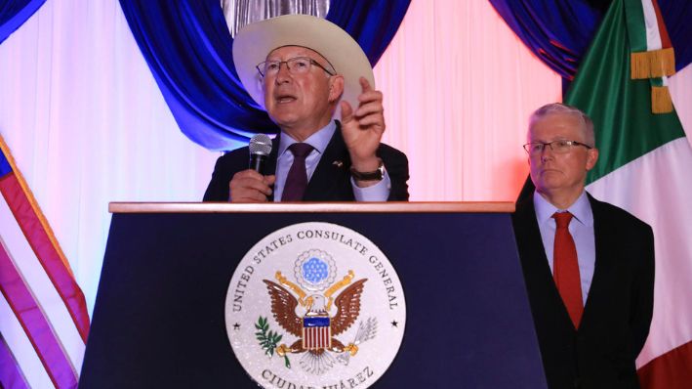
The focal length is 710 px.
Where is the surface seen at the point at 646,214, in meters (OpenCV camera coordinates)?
(1.44, 0.10, 3.38)

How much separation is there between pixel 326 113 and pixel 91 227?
1879mm

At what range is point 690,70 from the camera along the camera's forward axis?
12.9 feet

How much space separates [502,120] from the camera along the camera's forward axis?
3.85 m

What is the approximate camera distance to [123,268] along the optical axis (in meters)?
0.98

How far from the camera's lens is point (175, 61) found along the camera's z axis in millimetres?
3518

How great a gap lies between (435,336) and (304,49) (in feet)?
4.69

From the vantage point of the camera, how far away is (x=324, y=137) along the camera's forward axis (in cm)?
210

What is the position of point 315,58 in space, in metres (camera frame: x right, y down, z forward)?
(-0.09, -0.42, 2.20)

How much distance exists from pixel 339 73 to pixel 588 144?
102cm

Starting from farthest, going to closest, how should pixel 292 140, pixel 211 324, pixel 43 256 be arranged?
1. pixel 43 256
2. pixel 292 140
3. pixel 211 324

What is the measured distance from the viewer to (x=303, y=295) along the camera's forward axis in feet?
3.12

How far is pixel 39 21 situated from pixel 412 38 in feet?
6.41

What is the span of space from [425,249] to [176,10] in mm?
2879

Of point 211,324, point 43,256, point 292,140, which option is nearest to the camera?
point 211,324

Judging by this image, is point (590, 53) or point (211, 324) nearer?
point (211, 324)

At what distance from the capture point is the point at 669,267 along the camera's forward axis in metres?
3.27

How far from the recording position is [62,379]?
337 cm

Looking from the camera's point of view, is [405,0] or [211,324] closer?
[211,324]

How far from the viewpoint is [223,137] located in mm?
3576

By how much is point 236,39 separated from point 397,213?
154cm

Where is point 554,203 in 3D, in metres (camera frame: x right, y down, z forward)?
(0.76, 0.03, 2.55)

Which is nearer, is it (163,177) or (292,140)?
(292,140)
